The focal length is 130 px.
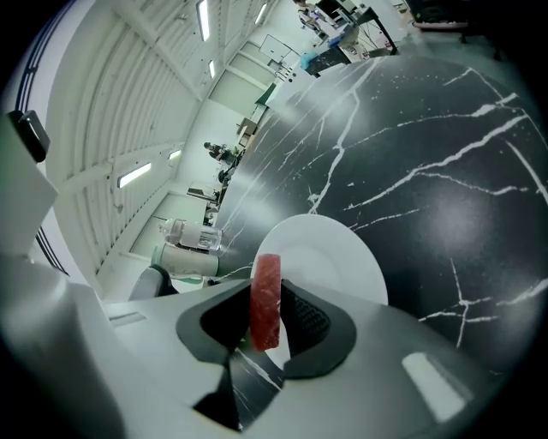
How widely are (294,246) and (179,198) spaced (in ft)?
21.58

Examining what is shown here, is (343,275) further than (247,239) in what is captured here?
No

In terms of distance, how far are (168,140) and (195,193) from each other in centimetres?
266.2

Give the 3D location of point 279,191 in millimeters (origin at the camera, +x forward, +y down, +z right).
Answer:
(189, -38, 12)

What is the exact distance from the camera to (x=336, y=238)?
0.287ft

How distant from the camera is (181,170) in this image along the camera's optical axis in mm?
5304

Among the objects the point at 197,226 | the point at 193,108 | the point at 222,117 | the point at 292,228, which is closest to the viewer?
the point at 292,228

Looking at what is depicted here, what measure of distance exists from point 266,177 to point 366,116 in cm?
18.4

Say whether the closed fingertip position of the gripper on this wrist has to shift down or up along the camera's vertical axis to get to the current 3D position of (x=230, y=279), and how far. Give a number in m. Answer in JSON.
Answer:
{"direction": "down", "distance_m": 0.084}

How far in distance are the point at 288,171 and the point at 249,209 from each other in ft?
0.40

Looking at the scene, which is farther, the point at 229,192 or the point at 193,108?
the point at 193,108

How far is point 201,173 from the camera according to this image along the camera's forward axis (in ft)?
18.83

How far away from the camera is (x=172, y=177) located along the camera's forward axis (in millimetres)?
5320

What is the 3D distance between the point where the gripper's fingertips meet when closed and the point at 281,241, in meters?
0.04

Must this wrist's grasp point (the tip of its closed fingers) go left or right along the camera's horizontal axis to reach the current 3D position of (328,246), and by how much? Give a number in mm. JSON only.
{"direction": "right", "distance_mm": 50}

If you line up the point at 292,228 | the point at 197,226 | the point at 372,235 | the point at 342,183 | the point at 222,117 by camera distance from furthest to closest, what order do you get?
the point at 222,117 → the point at 197,226 → the point at 292,228 → the point at 342,183 → the point at 372,235

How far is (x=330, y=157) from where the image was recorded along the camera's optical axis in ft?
0.40

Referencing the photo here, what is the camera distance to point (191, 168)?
17.807ft

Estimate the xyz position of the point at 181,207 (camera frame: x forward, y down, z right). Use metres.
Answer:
(4.800, -0.389, -3.793)

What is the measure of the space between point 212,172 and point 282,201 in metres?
6.77

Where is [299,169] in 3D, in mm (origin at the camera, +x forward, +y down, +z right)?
(164, -63, 37)

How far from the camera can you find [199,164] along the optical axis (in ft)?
17.90

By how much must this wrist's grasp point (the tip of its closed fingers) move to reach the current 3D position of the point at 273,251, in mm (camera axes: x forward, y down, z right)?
(38, -14, 10)

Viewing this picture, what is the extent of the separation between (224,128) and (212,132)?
0.57m

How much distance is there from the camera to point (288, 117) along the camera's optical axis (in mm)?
245

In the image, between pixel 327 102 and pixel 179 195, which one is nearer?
pixel 327 102

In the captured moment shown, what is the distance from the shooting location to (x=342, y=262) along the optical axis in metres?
0.08
